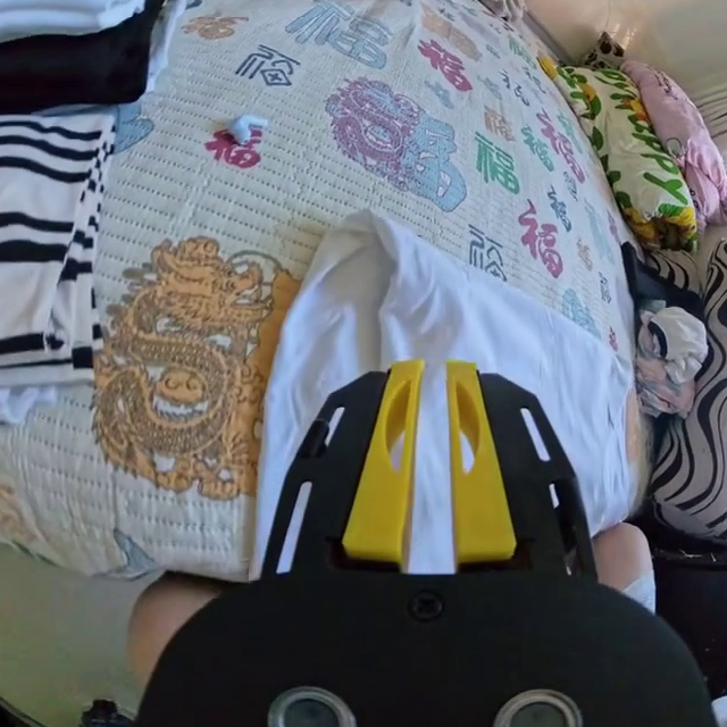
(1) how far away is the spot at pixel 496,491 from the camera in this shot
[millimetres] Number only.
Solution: 67
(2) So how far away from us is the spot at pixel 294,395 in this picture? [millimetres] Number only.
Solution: 190
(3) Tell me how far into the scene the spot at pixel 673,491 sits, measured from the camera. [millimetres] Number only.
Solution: 406
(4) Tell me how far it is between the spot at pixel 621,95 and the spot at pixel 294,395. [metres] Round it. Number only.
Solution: 1.47
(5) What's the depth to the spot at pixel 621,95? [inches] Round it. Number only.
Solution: 25
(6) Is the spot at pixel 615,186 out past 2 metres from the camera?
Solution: nope
